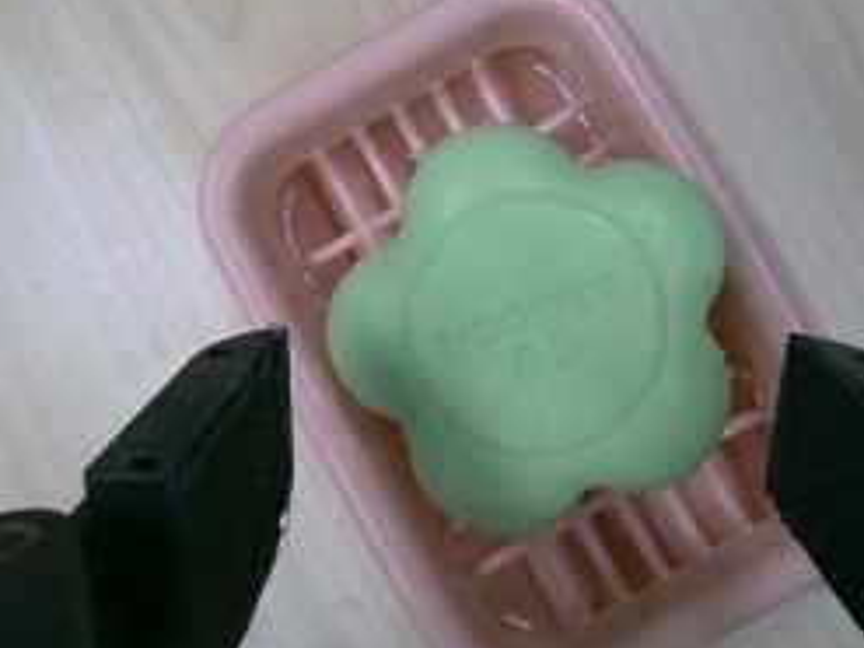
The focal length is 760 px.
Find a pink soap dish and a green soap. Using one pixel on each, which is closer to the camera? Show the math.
Pink soap dish: pixel (557, 611), depth ≈ 14.3 cm
Green soap: pixel (522, 338), depth ≈ 11.2 cm
Compare the depths: 11.2 < 14.3
Closer: green soap
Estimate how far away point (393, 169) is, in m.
0.153
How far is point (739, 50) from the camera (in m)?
0.164
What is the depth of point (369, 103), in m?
0.140
